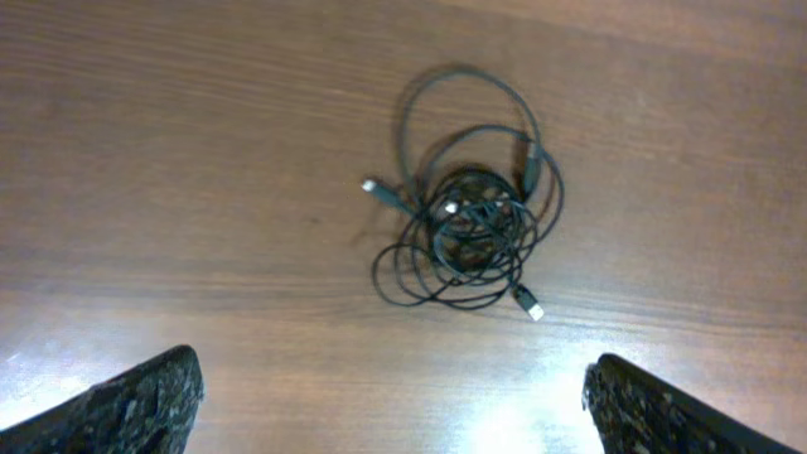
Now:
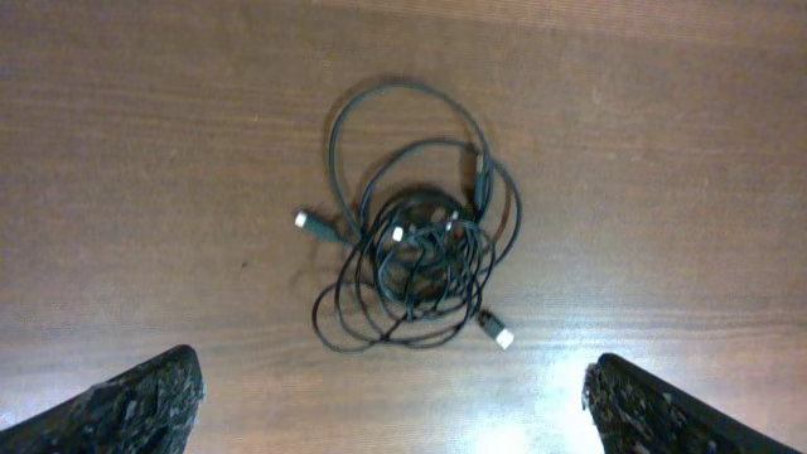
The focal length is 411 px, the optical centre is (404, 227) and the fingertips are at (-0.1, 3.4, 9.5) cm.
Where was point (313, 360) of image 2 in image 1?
[365, 312]
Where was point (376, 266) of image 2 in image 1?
[431, 233]
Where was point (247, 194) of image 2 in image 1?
[324, 158]
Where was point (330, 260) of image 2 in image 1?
[390, 225]
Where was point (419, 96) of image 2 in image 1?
[483, 85]
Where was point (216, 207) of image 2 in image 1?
[295, 167]
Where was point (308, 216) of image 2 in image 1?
[375, 183]
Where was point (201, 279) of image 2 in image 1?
[276, 230]
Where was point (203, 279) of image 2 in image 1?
[278, 230]
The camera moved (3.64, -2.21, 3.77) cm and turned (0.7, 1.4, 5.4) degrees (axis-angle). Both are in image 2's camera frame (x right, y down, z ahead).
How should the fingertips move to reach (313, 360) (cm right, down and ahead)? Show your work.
Match in image 1: (365, 312)
Lens distortion: small
Corrected for the turn = (365, 312) rotated by (-0.7, -1.4, -5.4) degrees = (363, 321)
Parallax in x = 363 − 313 = 50 px
Pixels from centre = 363 − 404 = -41 px
Depth = (focal length × move right − pixels from centre × move ahead) ÷ parallax = (411 × 3.64 − (-41) × 3.77) ÷ 50 = (1496.04 − (-154.57)) ÷ 50 = 1650.61 ÷ 50 = 33.0 cm
Right of the camera = (x − centre x) × depth ÷ focal length = (313 − 404) × 33.0 ÷ 411 = -7.3 cm
Down from the camera = (y − centre y) × depth ÷ focal length = (360 − 227) × 33.0 ÷ 411 = 10.7 cm
Offset = (right, down, depth) − fingertips = (-7.3, 10.7, 33.0) − (-0.1, 3.4, 9.5) = (-7.2, 7.3, 23.5) cm
Between the fingers? no
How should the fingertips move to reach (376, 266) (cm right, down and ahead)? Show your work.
Match in image 1: (431, 233)
Lens distortion: small
Corrected for the turn = (431, 233) rotated by (-0.7, -1.4, -5.4) degrees = (422, 236)
Parallax in x = 422 − 376 = 46 px
Pixels from centre = 422 − 404 = 18 px
Depth = (focal length × move right − pixels from centre × move ahead) ÷ parallax = (411 × 3.64 − 18 × 3.77) ÷ 46 = (1496.04 − 67.86) ÷ 46 = 1428.18 ÷ 46 = 31.0 cm
Right of the camera = (x − centre x) × depth ÷ focal length = (376 − 404) × 31.0 ÷ 411 = -2.1 cm
Down from the camera = (y − centre y) × depth ÷ focal length = (266 − 227) × 31.0 ÷ 411 = 2.9 cm
Offset = (right, down, depth) − fingertips = (-2.1, 2.9, 31.0) − (-0.1, 3.4, 9.5) = (-2.0, -0.5, 21.5) cm
Between the fingers? no
